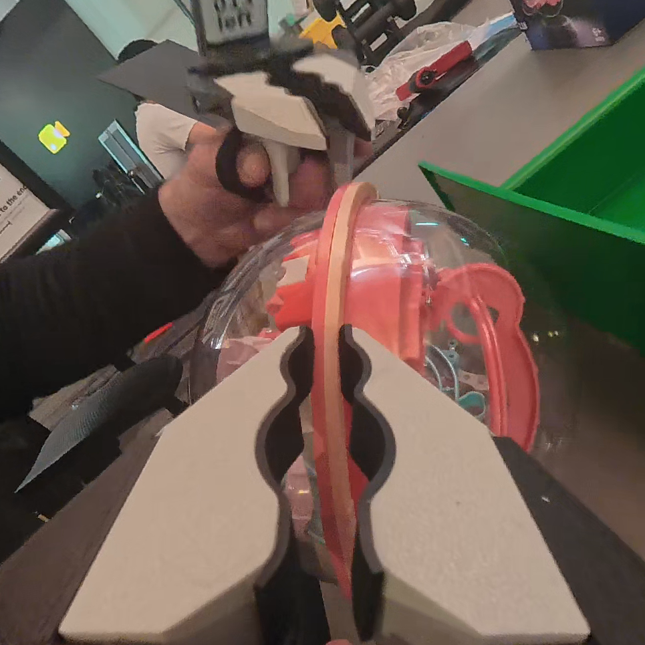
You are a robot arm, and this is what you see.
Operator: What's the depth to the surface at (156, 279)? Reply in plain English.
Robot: The scene depth at the surface at (156, 279) is 43 centimeters.
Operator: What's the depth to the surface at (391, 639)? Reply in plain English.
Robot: The scene depth at the surface at (391, 639) is 7 centimeters.
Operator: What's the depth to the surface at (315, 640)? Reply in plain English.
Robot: The scene depth at the surface at (315, 640) is 27 centimeters.
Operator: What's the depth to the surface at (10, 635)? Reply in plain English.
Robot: The scene depth at the surface at (10, 635) is 6 centimeters.
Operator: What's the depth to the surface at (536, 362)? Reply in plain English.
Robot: The scene depth at the surface at (536, 362) is 18 centimeters.
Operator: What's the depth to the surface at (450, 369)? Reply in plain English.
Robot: The scene depth at the surface at (450, 369) is 16 centimeters.
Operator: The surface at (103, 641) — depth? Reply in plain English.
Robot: The surface at (103, 641) is at a depth of 6 centimeters.
